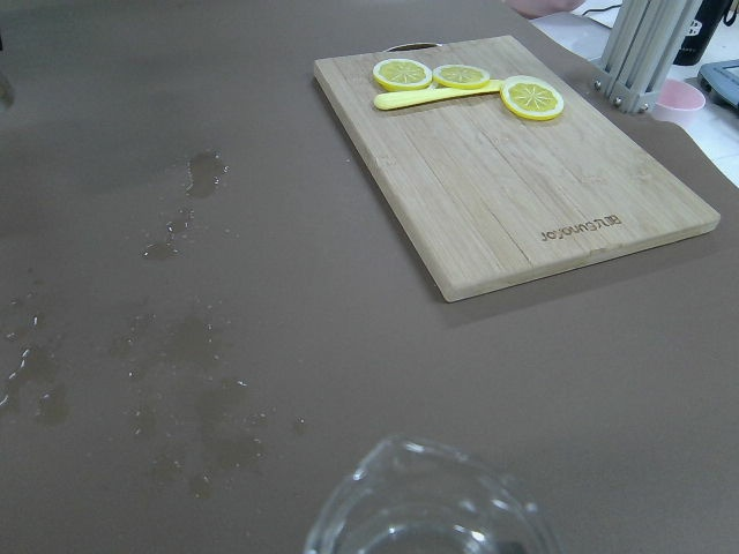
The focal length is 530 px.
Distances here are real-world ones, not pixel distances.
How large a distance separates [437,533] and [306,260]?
20.2 cm

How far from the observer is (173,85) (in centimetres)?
53.9

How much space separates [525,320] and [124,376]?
257 mm

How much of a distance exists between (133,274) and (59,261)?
0.181 feet

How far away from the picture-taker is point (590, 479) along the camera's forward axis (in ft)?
0.950

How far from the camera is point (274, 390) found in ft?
1.039

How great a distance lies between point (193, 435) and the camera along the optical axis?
29.6cm

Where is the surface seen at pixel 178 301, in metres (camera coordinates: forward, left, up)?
(0.357, 0.129, -0.018)

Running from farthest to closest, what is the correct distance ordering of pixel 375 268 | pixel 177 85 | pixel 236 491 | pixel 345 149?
pixel 177 85 > pixel 345 149 > pixel 375 268 > pixel 236 491

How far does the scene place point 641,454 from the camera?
301 millimetres

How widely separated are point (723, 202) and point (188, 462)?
1.513 ft

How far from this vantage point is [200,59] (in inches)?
22.86

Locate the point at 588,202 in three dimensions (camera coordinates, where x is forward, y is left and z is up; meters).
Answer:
(0.421, -0.171, 0.057)

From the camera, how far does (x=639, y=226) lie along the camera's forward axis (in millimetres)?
404

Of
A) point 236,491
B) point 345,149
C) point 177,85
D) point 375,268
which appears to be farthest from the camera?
point 177,85

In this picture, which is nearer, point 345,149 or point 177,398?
point 177,398

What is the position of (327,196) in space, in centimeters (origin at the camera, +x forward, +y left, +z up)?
(43.7, 3.6, 6.4)

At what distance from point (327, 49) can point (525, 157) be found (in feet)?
0.936

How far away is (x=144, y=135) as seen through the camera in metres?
0.481

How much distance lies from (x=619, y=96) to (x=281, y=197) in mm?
358

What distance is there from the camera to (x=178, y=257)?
384 millimetres

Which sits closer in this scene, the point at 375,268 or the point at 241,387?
the point at 241,387

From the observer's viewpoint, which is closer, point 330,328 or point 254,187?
point 330,328
